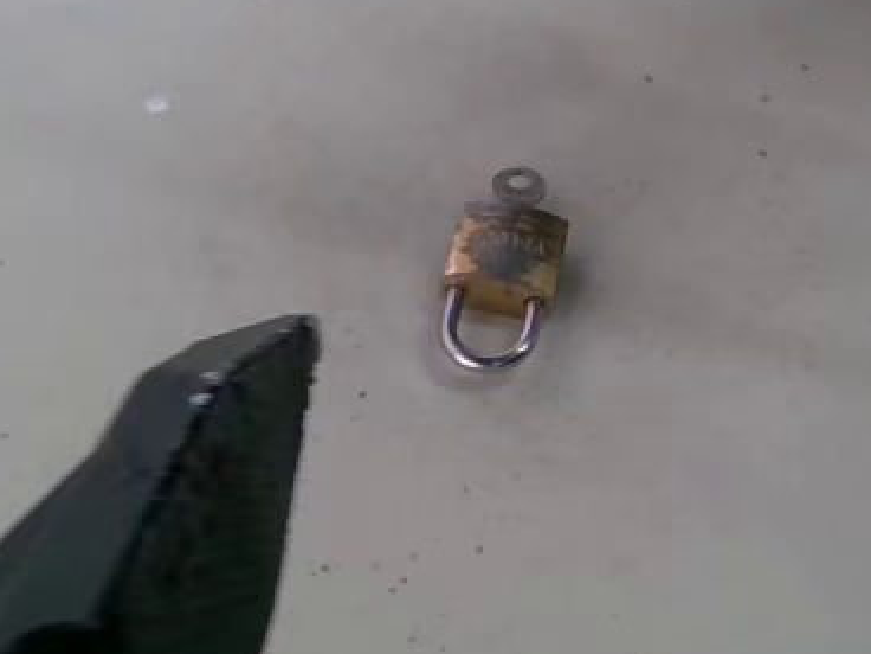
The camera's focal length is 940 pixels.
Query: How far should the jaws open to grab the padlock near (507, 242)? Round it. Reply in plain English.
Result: 2 cm, roughly.
